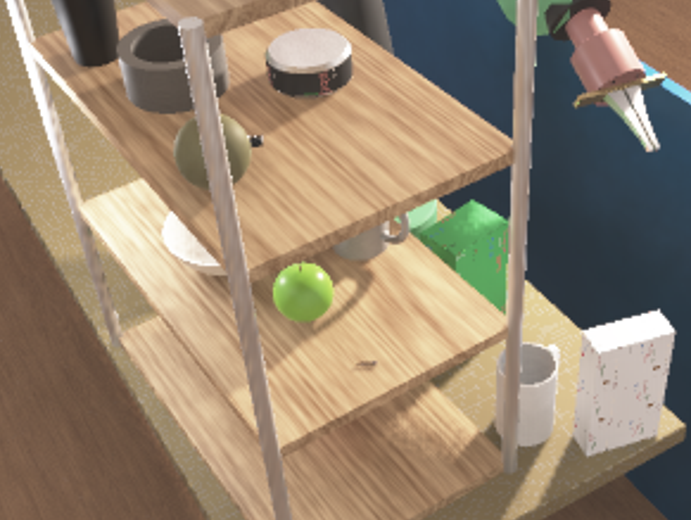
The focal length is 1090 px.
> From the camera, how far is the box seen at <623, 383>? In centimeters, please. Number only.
122
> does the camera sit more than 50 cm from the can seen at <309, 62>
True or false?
True
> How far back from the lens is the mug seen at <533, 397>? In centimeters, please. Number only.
126
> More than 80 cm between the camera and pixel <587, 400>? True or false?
True
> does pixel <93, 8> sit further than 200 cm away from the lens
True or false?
False
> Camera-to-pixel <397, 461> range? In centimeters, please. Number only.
129
